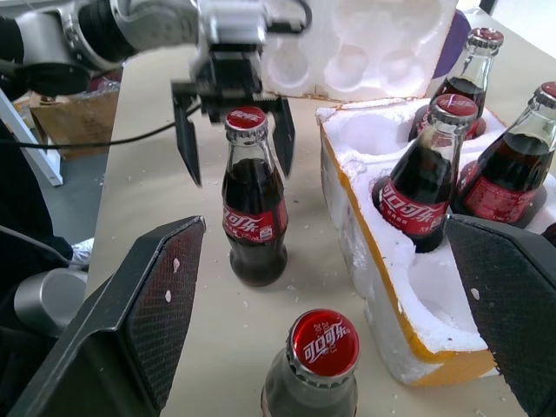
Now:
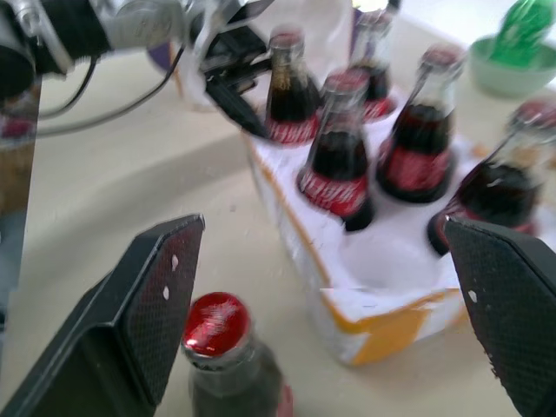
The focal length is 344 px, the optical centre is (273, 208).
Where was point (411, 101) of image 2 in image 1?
[511, 128]
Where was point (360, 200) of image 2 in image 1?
[436, 223]
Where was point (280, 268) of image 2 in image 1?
[336, 268]
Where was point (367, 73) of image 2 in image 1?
[464, 89]
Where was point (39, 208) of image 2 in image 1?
[116, 167]
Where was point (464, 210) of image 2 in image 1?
hidden
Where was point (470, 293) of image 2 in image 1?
on the gripper
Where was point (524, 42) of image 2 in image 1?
out of view
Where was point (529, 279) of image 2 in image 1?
on the gripper
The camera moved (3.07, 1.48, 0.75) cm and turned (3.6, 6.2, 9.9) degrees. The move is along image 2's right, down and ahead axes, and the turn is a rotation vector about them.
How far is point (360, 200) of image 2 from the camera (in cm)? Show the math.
Same point in image 1: (436, 223)
Lens distortion: small
Without the rotation = (436, 223) rotated by (-3.6, -6.2, -9.9) degrees = (395, 220)
Parallax in x = 395 - 360 = 35 px
Pixels from centre = 395 - 273 = 122 px
Depth = (focal length × move right - pixels from centre × move ahead) / parallax = (344 × 3.07 - 122 × 0.75) / 35 = (1056.08 - 91.5) / 35 = 964.58 / 35 = 27.6 cm
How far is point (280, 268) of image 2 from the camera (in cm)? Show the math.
Same point in image 1: (336, 268)
Lens distortion: small
Without the rotation = (336, 268) rotated by (-3.6, -6.2, -9.9) degrees = (310, 281)
Parallax in x = 310 - 280 = 30 px
Pixels from centre = 310 - 273 = 37 px
Depth = (focal length × move right - pixels from centre × move ahead) / parallax = (344 × 3.07 - 37 × 0.75) / 30 = (1056.08 - 27.75) / 30 = 1028.33 / 30 = 34.3 cm
